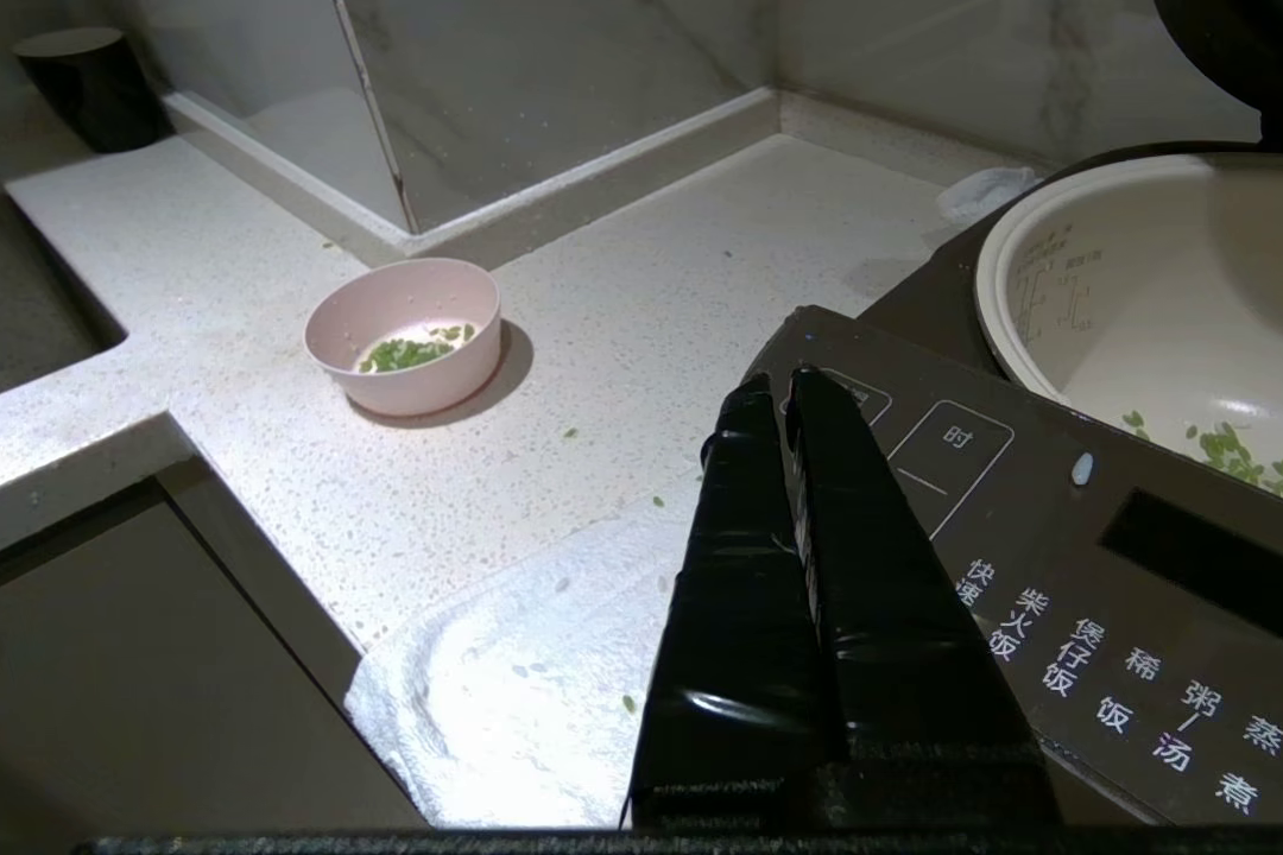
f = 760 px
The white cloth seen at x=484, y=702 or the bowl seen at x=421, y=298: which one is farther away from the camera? The bowl.
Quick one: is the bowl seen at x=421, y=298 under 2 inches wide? No.
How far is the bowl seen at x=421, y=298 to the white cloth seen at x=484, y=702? 30.3 centimetres.
